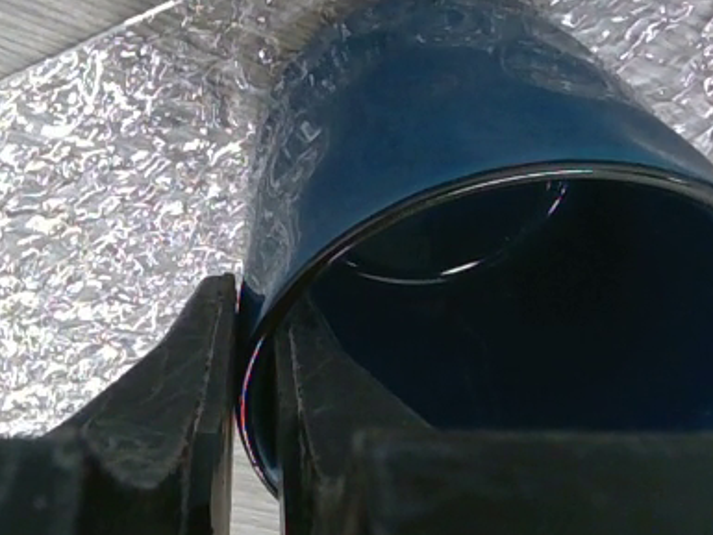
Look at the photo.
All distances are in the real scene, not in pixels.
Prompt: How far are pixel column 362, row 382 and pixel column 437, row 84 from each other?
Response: 0.060 m

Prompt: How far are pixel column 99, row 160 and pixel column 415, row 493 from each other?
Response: 0.176 m

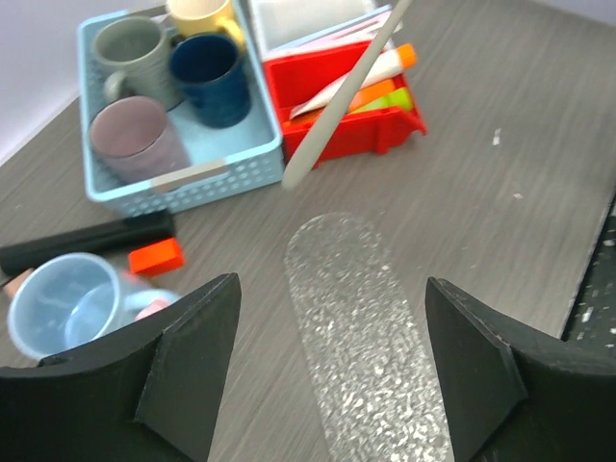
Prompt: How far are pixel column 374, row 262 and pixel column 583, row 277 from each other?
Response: 0.231 m

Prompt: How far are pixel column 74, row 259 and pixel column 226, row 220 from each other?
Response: 0.173 m

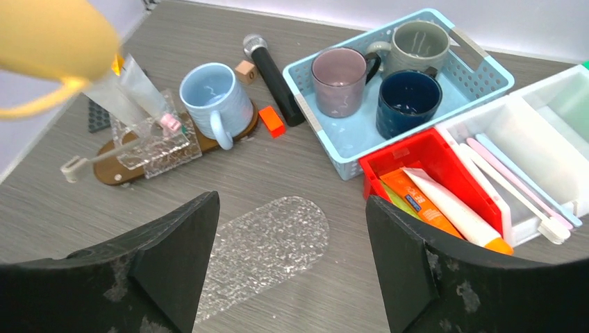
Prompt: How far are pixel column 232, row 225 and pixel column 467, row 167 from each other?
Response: 0.345 m

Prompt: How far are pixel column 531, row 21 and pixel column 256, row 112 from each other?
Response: 0.513 m

